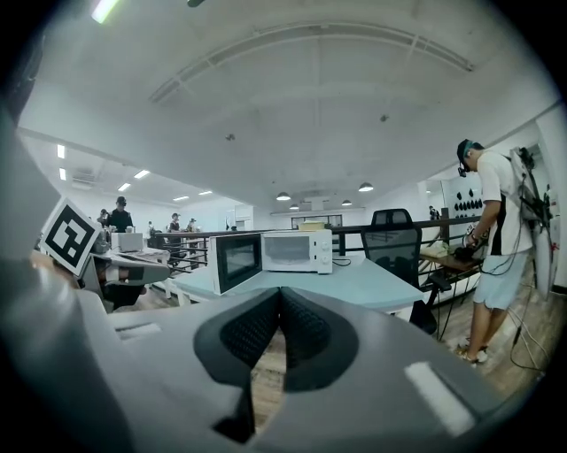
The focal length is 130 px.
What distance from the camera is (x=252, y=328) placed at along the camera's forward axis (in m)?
0.07

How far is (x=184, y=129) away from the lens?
1964 millimetres

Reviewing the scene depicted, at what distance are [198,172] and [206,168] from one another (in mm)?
249

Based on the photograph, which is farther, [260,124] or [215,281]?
[260,124]

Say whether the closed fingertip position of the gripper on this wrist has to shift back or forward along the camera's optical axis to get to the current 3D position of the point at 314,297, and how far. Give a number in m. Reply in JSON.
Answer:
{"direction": "back", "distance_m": 0.022}

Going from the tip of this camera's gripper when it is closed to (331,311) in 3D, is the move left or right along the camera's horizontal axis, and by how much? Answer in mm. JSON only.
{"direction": "right", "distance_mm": 35}

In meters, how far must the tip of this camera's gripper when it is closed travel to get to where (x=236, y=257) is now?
0.62

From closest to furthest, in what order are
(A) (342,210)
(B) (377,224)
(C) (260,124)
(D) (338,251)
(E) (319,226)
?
1. (E) (319,226)
2. (B) (377,224)
3. (D) (338,251)
4. (C) (260,124)
5. (A) (342,210)

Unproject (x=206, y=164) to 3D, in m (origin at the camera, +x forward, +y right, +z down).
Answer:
(2.912, -1.866, -1.456)

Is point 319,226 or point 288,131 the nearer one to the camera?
point 319,226

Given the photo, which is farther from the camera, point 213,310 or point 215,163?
point 215,163

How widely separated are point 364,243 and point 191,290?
4.693 feet

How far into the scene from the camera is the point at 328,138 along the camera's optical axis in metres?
3.02

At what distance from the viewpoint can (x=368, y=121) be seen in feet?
7.43

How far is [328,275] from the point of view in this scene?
0.75m

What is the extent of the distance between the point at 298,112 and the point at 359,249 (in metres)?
2.92

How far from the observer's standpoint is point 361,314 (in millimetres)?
60

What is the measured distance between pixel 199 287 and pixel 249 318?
2.326 ft

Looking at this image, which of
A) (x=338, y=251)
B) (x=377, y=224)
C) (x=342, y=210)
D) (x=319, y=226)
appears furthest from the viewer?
(x=342, y=210)

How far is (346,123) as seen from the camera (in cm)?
247.0

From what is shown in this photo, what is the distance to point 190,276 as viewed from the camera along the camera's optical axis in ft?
2.41

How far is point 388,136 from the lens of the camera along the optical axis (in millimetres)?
2461

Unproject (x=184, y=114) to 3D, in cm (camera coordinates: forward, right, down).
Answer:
(174.7, -181.1, -201.4)

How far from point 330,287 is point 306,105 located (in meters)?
3.19

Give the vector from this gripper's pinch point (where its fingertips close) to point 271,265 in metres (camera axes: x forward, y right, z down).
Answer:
(0.778, -0.068, 0.238)

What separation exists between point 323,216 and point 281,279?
20.328ft

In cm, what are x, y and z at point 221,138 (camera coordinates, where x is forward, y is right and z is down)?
(260.9, -137.4, -192.3)
